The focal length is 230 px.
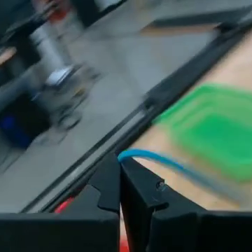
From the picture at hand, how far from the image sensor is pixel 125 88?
8.559ft

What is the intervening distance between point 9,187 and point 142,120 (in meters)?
1.912

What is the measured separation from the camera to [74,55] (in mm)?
4027

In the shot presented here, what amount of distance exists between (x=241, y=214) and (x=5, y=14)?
3.096 meters

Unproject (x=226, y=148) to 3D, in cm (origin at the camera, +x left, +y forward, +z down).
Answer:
(-14.9, 36.3, 3.3)

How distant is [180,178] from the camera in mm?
349

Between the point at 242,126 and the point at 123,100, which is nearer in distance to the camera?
the point at 242,126

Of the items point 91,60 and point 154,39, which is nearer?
point 154,39

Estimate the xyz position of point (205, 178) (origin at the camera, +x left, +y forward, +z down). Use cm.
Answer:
(-11.0, 33.5, 7.4)

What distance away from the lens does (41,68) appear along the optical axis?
3.344m

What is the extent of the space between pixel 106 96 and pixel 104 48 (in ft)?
5.840

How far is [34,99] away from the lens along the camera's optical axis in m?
2.496

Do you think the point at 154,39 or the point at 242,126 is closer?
the point at 242,126

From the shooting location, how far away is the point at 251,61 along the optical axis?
20.37 inches

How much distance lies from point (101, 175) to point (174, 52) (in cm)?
298.3

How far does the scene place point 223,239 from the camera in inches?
1.49

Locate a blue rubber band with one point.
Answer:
(164, 163)

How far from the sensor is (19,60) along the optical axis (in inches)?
97.76
